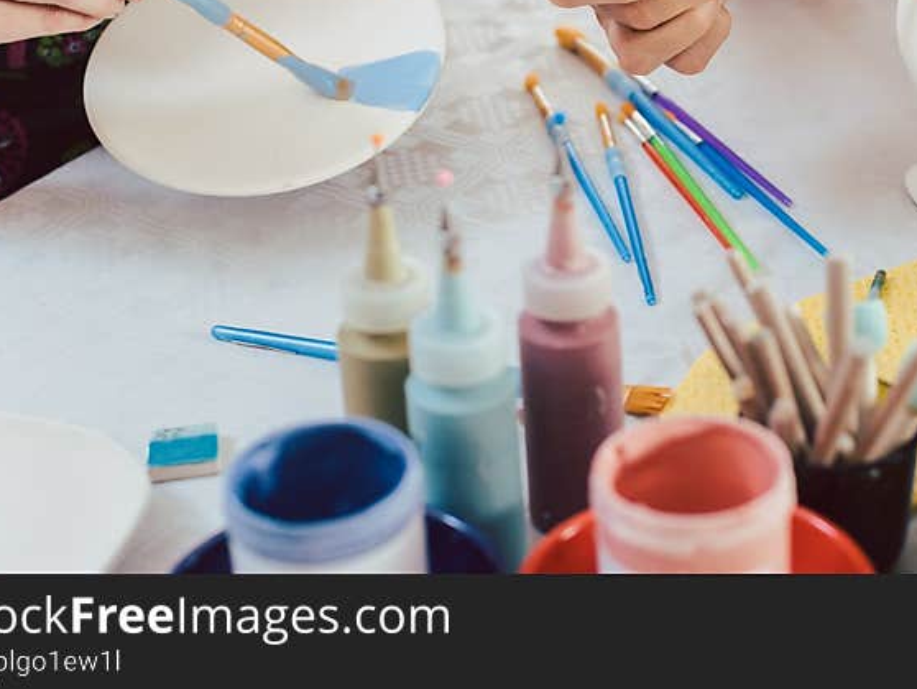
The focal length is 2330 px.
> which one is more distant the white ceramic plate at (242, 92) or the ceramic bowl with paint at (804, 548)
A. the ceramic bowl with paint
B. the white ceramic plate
B. the white ceramic plate
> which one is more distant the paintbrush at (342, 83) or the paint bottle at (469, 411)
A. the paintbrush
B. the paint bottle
A. the paintbrush
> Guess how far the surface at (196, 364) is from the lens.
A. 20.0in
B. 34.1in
B. 34.1in
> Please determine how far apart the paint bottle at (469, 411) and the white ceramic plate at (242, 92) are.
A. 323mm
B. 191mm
A. 323mm
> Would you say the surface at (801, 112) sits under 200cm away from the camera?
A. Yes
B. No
A. Yes
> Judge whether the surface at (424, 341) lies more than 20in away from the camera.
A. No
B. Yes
B. Yes
